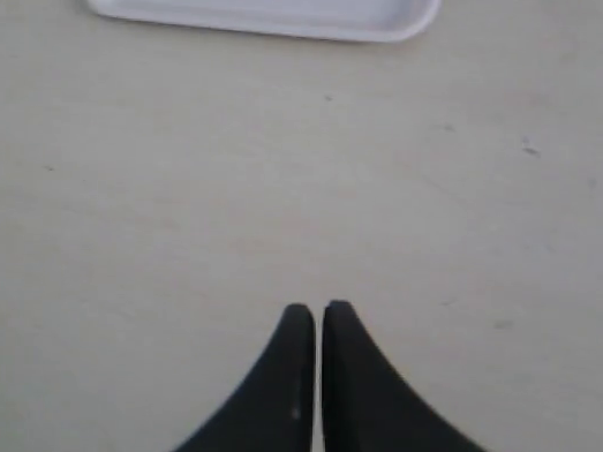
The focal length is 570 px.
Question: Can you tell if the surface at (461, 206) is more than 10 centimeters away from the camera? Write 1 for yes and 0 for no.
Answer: 1

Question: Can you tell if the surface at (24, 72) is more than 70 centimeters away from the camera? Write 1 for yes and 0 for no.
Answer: 0

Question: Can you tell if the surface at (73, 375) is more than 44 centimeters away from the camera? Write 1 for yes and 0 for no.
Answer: 0

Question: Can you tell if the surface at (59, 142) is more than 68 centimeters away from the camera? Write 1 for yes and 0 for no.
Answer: 0

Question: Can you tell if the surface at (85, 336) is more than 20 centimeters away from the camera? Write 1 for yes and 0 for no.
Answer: 1

